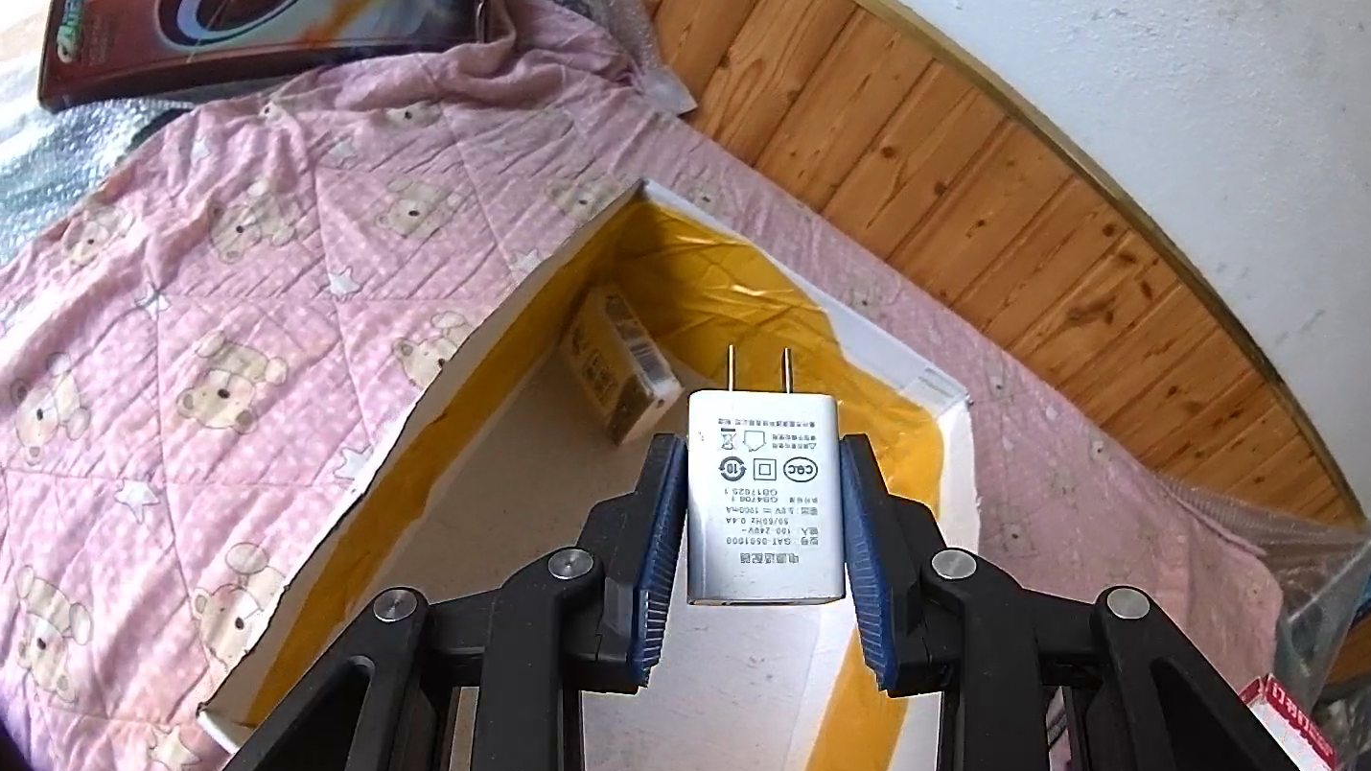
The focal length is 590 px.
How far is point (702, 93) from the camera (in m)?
0.62
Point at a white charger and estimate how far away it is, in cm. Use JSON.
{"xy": [766, 507], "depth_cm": 10.6}
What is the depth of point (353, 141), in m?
0.35
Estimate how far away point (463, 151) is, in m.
0.41
